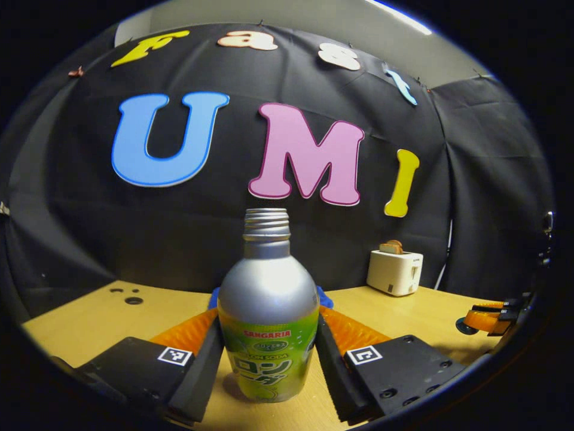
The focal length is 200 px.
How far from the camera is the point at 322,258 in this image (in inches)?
22.95

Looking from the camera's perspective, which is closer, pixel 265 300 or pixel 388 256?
pixel 265 300

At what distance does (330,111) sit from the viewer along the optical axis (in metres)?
0.524

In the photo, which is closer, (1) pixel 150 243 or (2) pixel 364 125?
(1) pixel 150 243

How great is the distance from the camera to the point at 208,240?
1.516 ft

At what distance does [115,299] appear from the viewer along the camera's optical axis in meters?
0.311

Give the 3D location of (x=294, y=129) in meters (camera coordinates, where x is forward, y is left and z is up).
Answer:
(0.488, -0.026, 0.276)

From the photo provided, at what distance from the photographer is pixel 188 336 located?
7.5 cm

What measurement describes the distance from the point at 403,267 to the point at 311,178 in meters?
0.459

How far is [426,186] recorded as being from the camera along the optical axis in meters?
0.711

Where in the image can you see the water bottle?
(267, 323)

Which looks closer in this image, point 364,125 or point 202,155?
point 202,155

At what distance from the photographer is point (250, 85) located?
0.433 m

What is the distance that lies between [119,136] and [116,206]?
8.80 inches

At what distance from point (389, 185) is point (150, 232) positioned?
790mm

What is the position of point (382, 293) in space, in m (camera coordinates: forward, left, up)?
(0.596, -0.366, -0.321)

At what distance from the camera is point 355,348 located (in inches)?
2.73

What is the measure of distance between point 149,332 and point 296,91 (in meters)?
0.808
